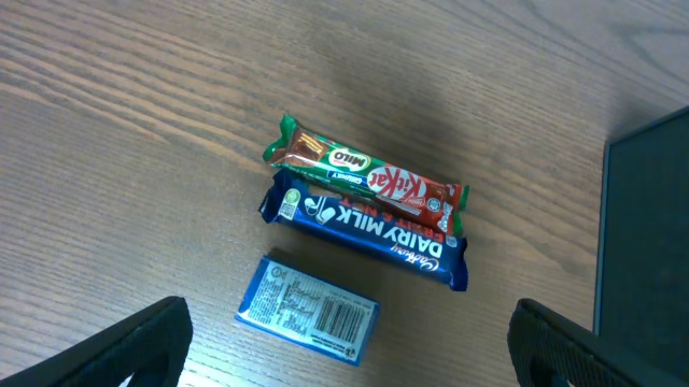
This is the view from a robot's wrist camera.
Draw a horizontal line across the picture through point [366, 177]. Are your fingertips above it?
No
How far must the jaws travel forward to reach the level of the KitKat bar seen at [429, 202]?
About 13.6 cm
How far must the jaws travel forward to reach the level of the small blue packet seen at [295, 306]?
About 8.0 cm
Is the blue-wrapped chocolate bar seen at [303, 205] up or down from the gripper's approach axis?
Down
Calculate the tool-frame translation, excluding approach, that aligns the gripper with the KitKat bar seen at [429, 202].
5.5 cm right; 3.6 cm down
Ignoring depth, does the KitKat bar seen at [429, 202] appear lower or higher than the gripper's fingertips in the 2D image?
Higher
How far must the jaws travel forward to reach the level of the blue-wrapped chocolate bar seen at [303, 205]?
About 12.5 cm
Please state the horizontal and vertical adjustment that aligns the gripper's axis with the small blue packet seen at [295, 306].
2.9 cm left; 7.4 cm down
